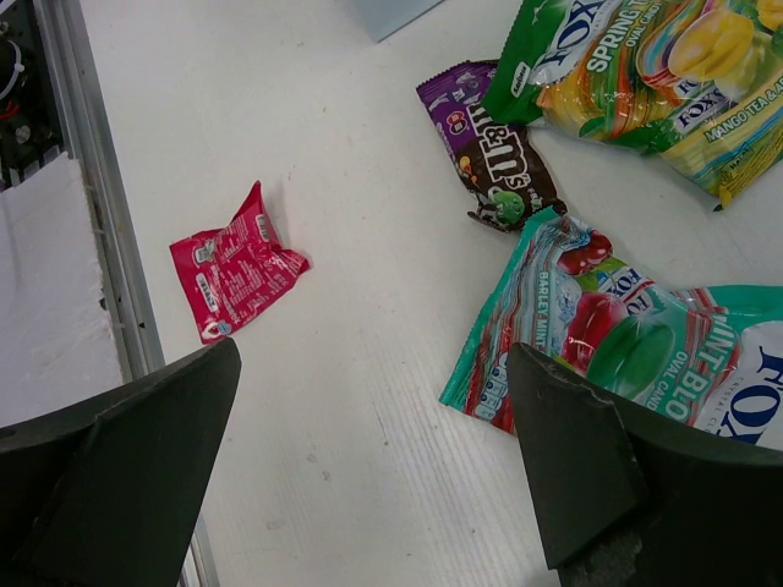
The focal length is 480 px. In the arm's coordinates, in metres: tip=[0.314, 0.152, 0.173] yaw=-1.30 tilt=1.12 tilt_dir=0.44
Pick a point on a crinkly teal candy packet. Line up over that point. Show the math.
Crinkly teal candy packet: at (694, 355)
Where the gripper would land: (457, 375)
Gap right in the picture ≈ 0.116 m
Gap up in the picture ≈ 0.007 m
Picture right, in the arm's axes = (cos(yaw), sin(yaw)) = (cos(-1.30), sin(-1.30)) = (0.267, -0.964)
Picture up, in the arm's axes = (-sin(yaw), cos(yaw)) = (0.964, 0.267)
Move = gap right · picture right + gap up · picture up = 0.116 · (0.267, -0.964) + 0.007 · (0.964, 0.267) = (0.038, -0.110) m
Target = tip + move = (0.314, 0.152) + (0.038, -0.110) = (0.352, 0.042) m
Length of the move = √(0.038² + (-0.110)²) = 0.116 m
Already lined up (within 0.02 m)? 0.116 ≥ 0.02, so no
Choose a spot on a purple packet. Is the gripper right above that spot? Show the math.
Purple packet: at (498, 165)
Where the gripper would land: (457, 375)
Gap right in the picture ≈ 0.028 m
Gap up in the picture ≈ 0.124 m
Picture right, in the arm's axes = (cos(yaw), sin(yaw)) = (cos(-1.30), sin(-1.30)) = (0.267, -0.964)
Picture up, in the arm's axes = (-sin(yaw), cos(yaw)) = (0.964, 0.267)
Move = gap right · picture right + gap up · picture up = 0.028 · (0.267, -0.964) + 0.124 · (0.964, 0.267) = (0.127, 0.006) m
Target = tip + move = (0.314, 0.152) + (0.127, 0.006) = (0.441, 0.158) m
Length of the move = √(0.127² + 0.006²) = 0.127 m
Lined up (within 0.02 m)? 0.127 ≥ 0.02, so no
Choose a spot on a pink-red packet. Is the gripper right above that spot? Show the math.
Pink-red packet: at (235, 269)
Where the gripper would land: (457, 375)
Gap right in the picture ≈ -0.166 m
Gap up in the picture ≈ 0.079 m
Picture right, in the arm's axes = (cos(yaw), sin(yaw)) = (cos(-1.30), sin(-1.30)) = (0.267, -0.964)
Picture up, in the arm's axes = (-sin(yaw), cos(yaw)) = (0.964, 0.267)
Move = gap right · picture right + gap up · picture up = -0.166 · (0.267, -0.964) + 0.079 · (0.964, 0.267) = (0.032, 0.181) m
Target = tip + move = (0.314, 0.152) + (0.032, 0.181) = (0.346, 0.333) m
Length of the move = √(0.032² + 0.181²) = 0.184 m
Lined up (within 0.02 m)? 0.184 ≥ 0.02, so no
